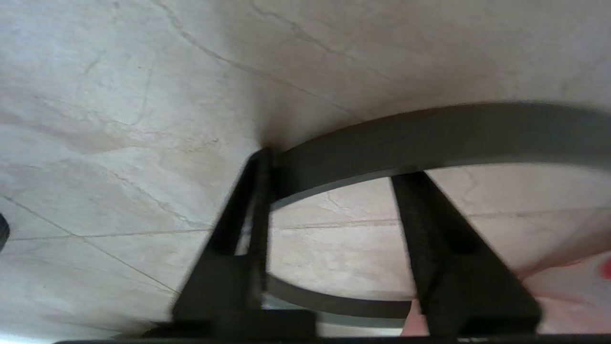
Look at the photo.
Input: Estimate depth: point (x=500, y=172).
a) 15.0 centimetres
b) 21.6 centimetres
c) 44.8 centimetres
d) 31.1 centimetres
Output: a)
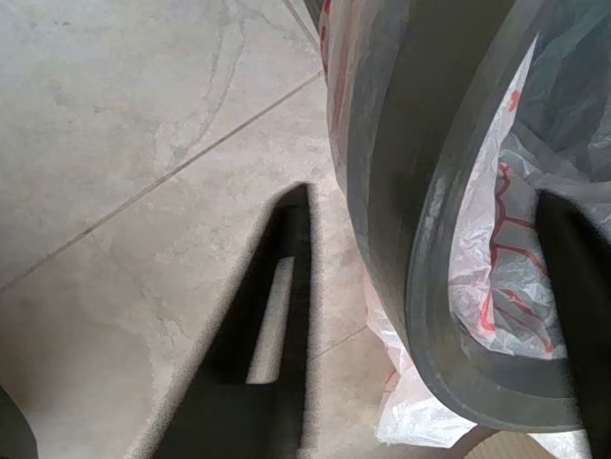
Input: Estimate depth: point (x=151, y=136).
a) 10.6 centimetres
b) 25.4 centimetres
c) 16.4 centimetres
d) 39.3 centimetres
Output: d)
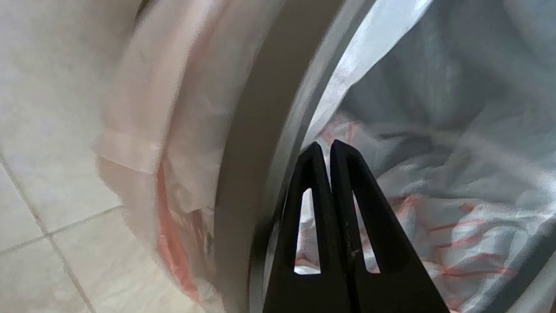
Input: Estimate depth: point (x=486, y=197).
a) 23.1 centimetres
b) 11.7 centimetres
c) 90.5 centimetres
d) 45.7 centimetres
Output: a)
